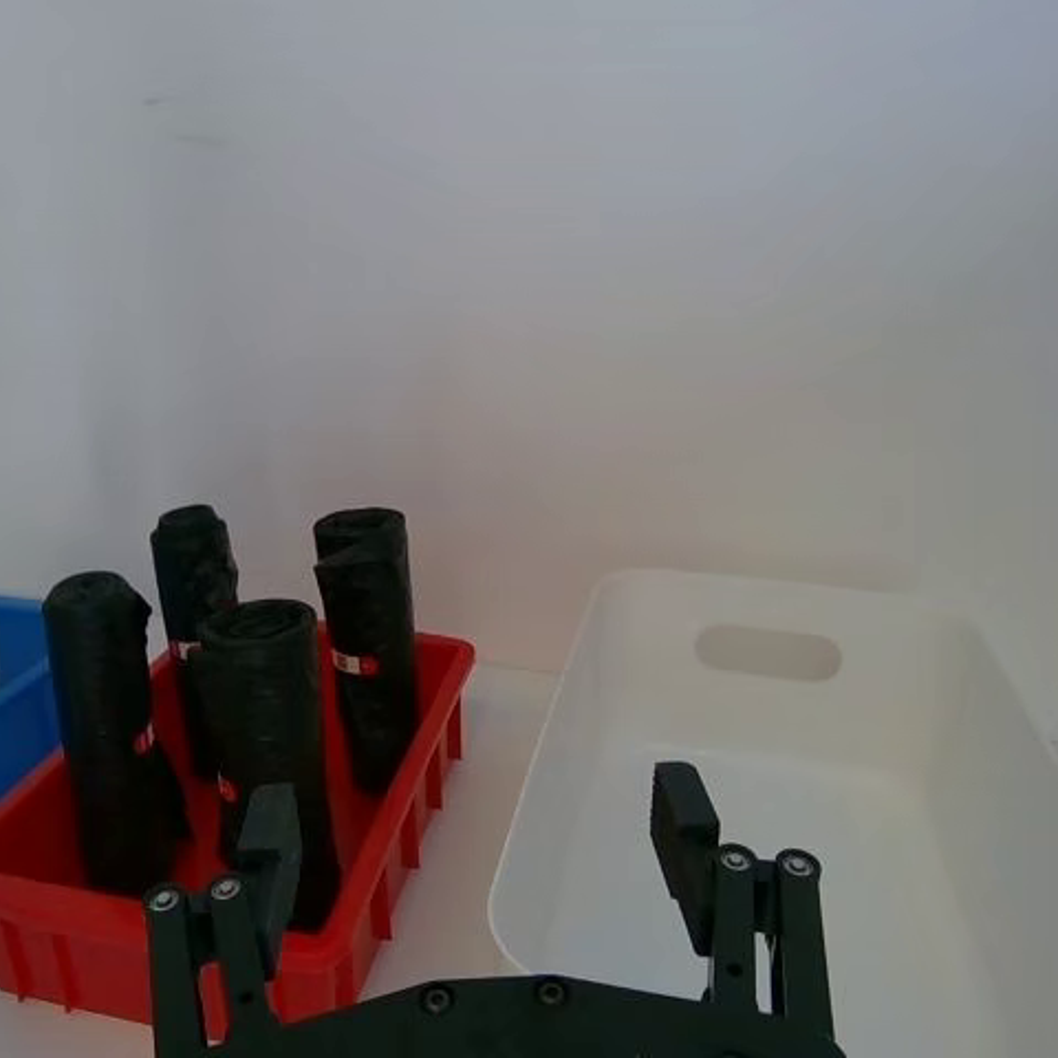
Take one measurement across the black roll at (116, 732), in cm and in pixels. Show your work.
Physical size ≈ 3.8 cm
Edges: (62, 742), (151, 727)
Apparent size = sqrt((151 - 62)^2 + (742 - 727)^2) = 90 px
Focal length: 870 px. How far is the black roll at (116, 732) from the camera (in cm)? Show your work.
Depth = focal length * physical size / apparent size = 870 * 3.8 / 90 = 36.7 cm
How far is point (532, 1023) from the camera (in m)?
0.110
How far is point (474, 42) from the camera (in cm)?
48.4
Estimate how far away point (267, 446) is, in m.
0.616
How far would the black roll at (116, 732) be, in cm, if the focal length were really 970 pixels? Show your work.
Depth = focal length * physical size / apparent size = 970 * 3.8 / 90 = 41.0 cm
